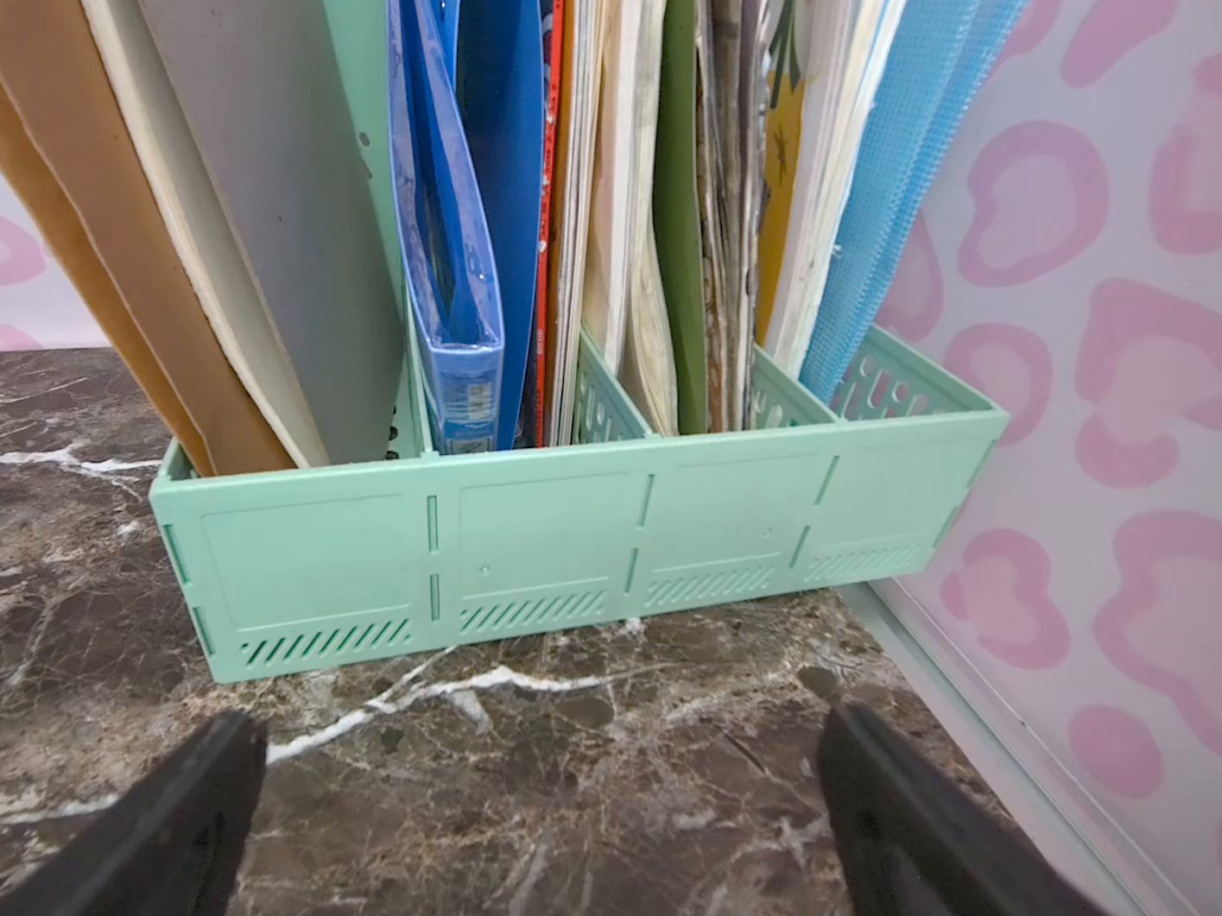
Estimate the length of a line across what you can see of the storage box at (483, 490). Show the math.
Actual span ≈ 31.8 cm
Edges: (165, 542), (998, 408)
Span in pixels = √((998 − 165)² + (542 − 408)²) = 844 px
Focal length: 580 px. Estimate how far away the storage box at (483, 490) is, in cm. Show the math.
Distance = focal length × actual span / span in pixels = 580 × 31.8 / 844 = 21.9 cm
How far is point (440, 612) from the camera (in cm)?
22.8
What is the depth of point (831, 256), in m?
0.278
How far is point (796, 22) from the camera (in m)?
0.226
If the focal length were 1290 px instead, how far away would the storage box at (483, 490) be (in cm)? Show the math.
Distance = focal length × actual span / span in pixels = 1290 × 31.8 / 844 = 48.6 cm
